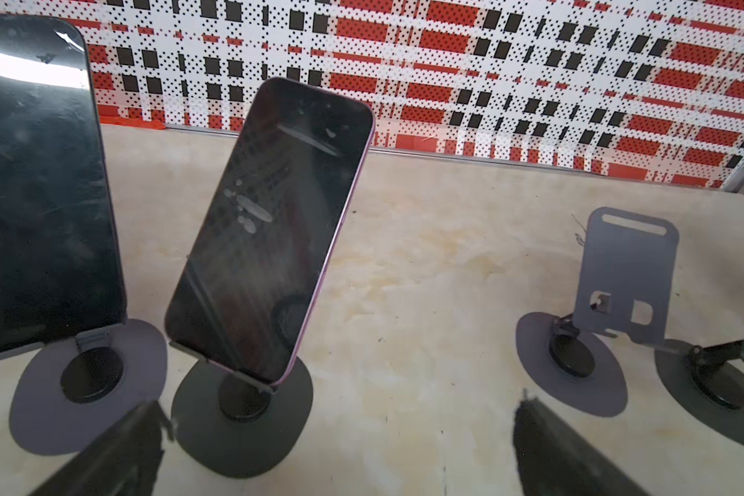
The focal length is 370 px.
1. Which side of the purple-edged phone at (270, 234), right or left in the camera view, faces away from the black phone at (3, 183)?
right
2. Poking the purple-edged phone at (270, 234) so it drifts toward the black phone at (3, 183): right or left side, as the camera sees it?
right
